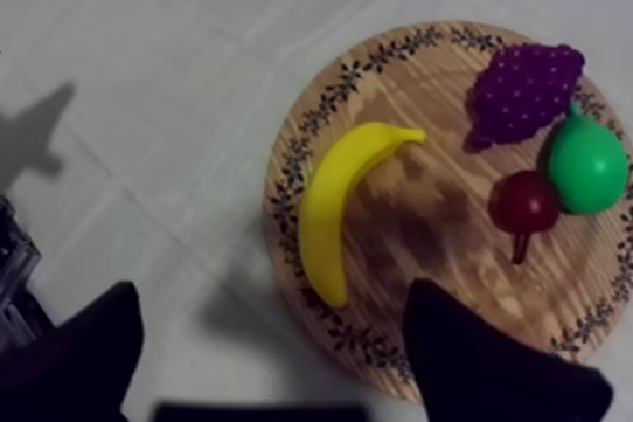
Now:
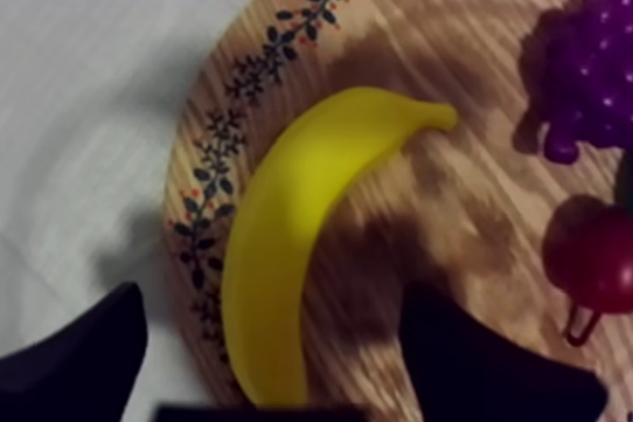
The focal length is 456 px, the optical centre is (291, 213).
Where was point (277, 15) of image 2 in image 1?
[326, 88]
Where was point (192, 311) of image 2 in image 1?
[279, 246]
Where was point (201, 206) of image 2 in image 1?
[286, 188]
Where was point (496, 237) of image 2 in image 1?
[457, 201]
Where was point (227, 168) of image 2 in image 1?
[300, 168]
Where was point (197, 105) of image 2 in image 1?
[284, 136]
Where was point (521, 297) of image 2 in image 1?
[477, 237]
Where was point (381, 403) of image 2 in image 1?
[393, 305]
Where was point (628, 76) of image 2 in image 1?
[515, 93]
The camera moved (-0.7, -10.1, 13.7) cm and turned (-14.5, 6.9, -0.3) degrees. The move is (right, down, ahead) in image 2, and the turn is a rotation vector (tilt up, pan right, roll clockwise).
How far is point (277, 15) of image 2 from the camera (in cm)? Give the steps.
Match in image 1: (326, 88)
Lens distortion: too large to triangulate
Estimated depth ≈ 18.3 cm
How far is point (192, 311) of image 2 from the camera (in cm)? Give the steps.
Match in image 1: (279, 246)
Lens distortion: small
With the camera's turn undone = (279, 246) rotated by (14.5, -6.9, 0.3) degrees = (223, 129)
Disparity in y = 129 - 311 = -182 px
Pixels from centre = 129 - 213 = -84 px
Depth = (focal length * move down - pixels from centre * move ahead) / disparity = (456 * (-10.1) - (-84) * 13.7) / (-182) = (-4605.6 - (-1150.8)) / (-182) = -3454.8 / (-182) = 19.0 cm
